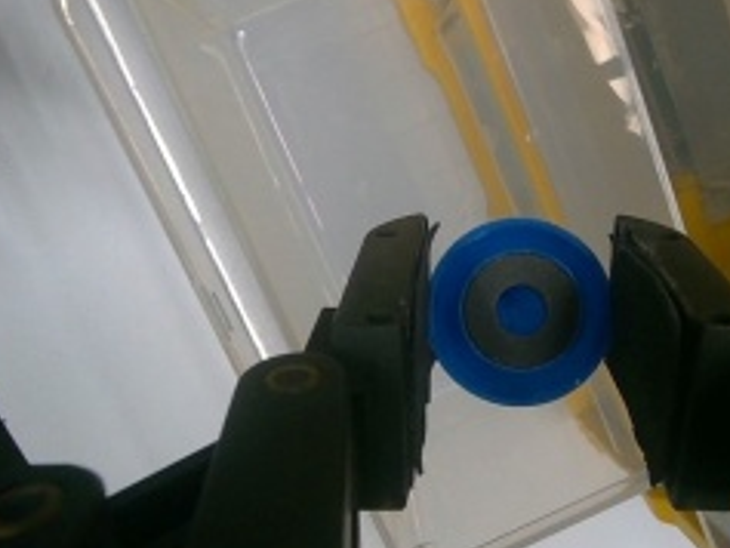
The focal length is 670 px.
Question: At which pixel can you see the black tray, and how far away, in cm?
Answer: I can't spot any black tray.

Question: At which pixel can you see the blue disc, and how far away, in cm?
Answer: [522, 312], 9 centimetres

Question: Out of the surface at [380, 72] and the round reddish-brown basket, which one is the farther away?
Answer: I'd need a view that shows the round reddish-brown basket, and this one doesn't.

